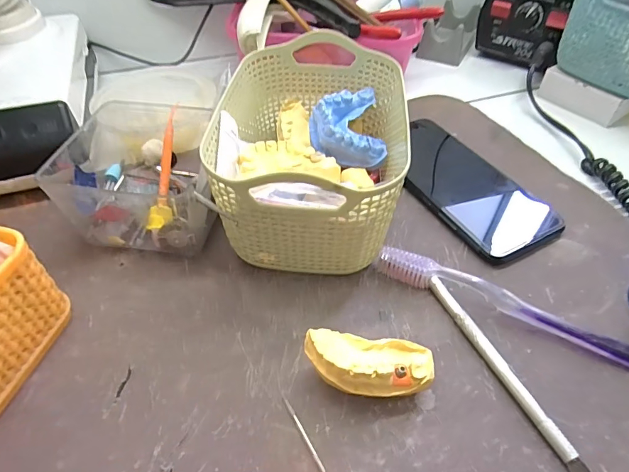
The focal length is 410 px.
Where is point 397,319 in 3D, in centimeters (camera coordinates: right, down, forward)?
(5.1, 5.1, 25.2)

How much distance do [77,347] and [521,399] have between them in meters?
0.246

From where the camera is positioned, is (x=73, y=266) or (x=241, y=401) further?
(x=73, y=266)

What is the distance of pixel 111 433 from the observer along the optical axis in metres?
0.206

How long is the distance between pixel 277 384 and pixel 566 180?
28.3cm

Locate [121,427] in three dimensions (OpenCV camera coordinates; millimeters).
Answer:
(-98, 97, 209)

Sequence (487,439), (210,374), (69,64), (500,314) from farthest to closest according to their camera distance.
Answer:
(69,64), (500,314), (210,374), (487,439)

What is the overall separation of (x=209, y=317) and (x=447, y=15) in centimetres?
48.9

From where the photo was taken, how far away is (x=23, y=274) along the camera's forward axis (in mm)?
209

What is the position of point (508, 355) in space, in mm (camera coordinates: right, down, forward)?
(111, 68, 236)

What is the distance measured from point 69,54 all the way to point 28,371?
0.267m

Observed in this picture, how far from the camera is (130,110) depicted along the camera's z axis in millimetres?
306

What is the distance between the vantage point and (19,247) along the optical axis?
0.205 metres

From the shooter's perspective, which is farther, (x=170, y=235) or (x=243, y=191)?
(x=170, y=235)

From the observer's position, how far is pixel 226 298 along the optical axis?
26.2 cm

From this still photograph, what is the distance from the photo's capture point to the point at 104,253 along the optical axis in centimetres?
28.4

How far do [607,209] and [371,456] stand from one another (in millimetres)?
259

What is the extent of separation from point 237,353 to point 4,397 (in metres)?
0.118

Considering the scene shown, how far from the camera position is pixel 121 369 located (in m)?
0.228

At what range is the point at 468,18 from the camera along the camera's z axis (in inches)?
20.33

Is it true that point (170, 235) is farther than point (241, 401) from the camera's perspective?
Yes

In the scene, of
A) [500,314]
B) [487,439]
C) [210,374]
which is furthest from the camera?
[500,314]

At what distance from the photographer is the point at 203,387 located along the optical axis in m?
0.223
